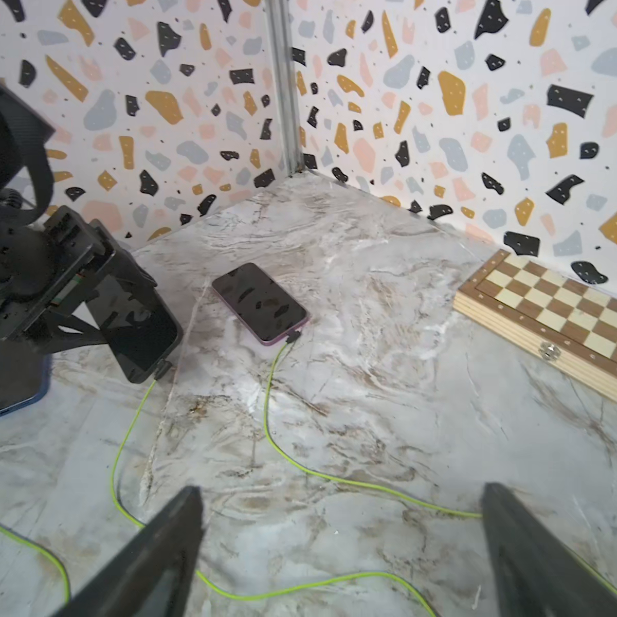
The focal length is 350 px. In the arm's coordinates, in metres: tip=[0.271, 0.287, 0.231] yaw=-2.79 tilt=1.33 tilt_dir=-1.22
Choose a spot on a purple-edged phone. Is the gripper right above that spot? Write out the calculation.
Purple-edged phone: pixel (266, 309)
Spot straight below the gripper: below the picture
Gap right in the picture ≈ -0.106 m
Gap up in the picture ≈ 0.304 m
Picture right, in the arm's axes = (cos(yaw), sin(yaw)) = (cos(-2.79), sin(-2.79)) = (-0.939, -0.344)
Picture up, in the arm's axes = (-sin(yaw), cos(yaw)) = (0.344, -0.939)
Move = gap right * picture right + gap up * picture up = -0.106 * (-0.939, -0.344) + 0.304 * (0.344, -0.939) = (0.204, -0.249) m
New position = tip + move = (0.271, 0.287) + (0.204, -0.249) = (0.475, 0.038) m
Length of the move = sqrt(0.204^2 + (-0.249)^2) = 0.322 m
Lined up (within 0.02 m)? 0.322 >= 0.02, so no
